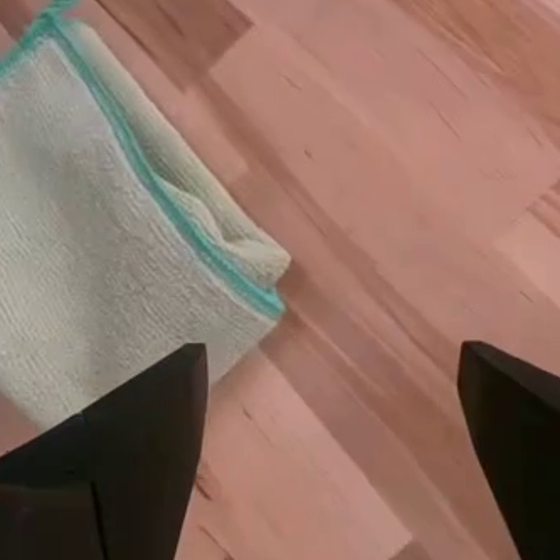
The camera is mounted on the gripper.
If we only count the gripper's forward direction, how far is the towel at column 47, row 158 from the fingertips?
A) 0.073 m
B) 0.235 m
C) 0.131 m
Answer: C) 0.131 m
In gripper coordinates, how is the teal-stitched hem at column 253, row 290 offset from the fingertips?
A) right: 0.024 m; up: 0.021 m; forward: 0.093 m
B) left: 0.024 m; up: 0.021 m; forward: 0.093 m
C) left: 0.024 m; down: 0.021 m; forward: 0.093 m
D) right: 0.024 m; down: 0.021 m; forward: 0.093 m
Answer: C) left: 0.024 m; down: 0.021 m; forward: 0.093 m
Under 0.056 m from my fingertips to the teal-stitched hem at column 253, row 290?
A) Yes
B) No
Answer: B) No
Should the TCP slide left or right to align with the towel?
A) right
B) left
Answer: B) left
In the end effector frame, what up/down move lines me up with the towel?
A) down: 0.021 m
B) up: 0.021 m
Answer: B) up: 0.021 m
